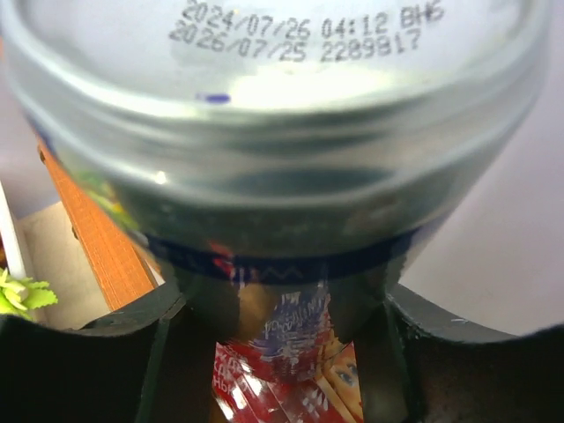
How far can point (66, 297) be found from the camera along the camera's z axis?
1.483 feet

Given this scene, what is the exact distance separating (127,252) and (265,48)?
136mm

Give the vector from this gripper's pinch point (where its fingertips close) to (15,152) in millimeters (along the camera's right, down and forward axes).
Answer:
(-365, -105, 308)

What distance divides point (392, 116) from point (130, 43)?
0.124 ft

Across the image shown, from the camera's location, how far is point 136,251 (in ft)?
0.52

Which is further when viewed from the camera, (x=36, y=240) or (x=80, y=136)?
(x=36, y=240)

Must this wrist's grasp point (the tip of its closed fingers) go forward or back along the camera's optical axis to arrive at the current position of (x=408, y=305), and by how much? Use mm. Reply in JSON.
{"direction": "back", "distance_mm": 63}

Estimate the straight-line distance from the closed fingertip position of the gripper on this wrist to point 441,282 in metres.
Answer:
0.21

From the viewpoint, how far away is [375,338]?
7.2 cm

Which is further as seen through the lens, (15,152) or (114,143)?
(15,152)

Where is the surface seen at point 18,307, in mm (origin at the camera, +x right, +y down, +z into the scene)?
(-255, 85, 322)

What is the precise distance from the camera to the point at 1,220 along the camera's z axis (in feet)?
1.29

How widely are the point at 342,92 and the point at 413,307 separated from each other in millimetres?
60

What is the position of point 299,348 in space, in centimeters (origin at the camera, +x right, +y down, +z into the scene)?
(0.3, 3.5, 9.2)

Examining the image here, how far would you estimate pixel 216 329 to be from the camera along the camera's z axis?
3.79 inches

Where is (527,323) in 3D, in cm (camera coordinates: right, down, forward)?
(2.3, 1.0, 3.3)

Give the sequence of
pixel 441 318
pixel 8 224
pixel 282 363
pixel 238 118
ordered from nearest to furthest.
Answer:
pixel 238 118
pixel 441 318
pixel 282 363
pixel 8 224

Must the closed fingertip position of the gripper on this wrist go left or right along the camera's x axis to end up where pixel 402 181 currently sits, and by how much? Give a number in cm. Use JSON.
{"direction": "right", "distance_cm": 1.7}

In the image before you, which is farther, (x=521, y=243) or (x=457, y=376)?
(x=521, y=243)

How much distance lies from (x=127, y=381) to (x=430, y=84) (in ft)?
0.20

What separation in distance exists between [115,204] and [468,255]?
26.9 centimetres

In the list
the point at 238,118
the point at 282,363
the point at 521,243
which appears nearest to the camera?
the point at 238,118

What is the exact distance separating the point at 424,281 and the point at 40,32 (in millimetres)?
333

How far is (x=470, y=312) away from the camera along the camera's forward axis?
290 mm

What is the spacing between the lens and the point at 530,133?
0.594 ft

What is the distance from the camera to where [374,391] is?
0.243 feet

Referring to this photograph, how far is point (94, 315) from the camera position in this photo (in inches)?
17.31
